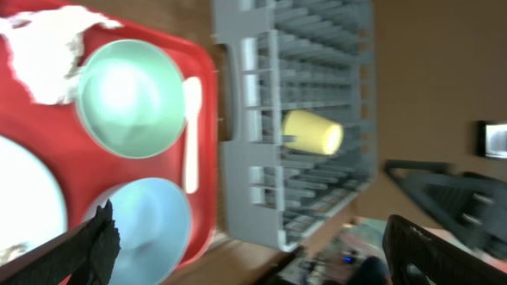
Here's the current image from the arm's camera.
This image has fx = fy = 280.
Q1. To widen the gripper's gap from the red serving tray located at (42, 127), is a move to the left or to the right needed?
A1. right

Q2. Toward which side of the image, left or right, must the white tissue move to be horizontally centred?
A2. right

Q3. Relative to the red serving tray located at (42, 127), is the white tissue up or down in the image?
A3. up

